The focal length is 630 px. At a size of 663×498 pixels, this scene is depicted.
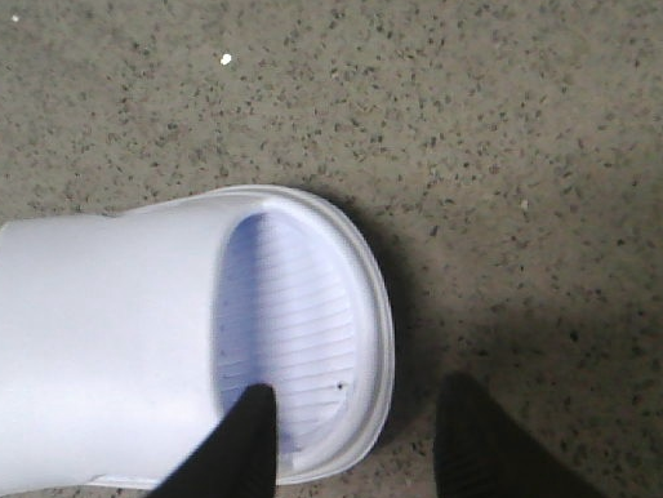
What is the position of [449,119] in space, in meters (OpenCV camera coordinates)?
(0.040, -0.044, 0.215)

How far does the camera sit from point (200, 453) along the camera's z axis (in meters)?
0.089

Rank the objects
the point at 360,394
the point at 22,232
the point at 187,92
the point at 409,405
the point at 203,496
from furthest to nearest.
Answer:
1. the point at 187,92
2. the point at 22,232
3. the point at 409,405
4. the point at 360,394
5. the point at 203,496

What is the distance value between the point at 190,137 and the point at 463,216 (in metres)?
0.123

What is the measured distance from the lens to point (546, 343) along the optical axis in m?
0.182

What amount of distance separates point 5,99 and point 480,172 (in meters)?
0.248

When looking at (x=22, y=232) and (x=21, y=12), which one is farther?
(x=21, y=12)

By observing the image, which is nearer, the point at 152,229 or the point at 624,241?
the point at 624,241

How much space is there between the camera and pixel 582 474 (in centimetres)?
16.9

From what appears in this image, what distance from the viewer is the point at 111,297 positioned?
0.636ft

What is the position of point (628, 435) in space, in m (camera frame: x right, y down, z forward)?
(0.080, 0.050, 0.167)

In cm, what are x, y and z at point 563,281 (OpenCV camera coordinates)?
(6.8, 1.0, 18.4)

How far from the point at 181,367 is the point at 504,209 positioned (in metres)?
0.109

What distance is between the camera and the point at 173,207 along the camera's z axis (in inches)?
8.55

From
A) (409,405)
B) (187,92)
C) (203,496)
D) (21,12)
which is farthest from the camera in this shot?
(21,12)

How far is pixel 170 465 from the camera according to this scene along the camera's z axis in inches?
7.22

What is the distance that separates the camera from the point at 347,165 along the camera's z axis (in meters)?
0.228

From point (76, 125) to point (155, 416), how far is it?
0.169 m

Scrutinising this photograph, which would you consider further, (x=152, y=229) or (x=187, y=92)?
(x=187, y=92)

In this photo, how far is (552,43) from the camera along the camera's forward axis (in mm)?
205

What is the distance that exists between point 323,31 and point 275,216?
8.6cm

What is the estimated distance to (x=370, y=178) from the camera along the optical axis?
222mm

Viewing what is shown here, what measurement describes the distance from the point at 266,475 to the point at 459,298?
11.2cm
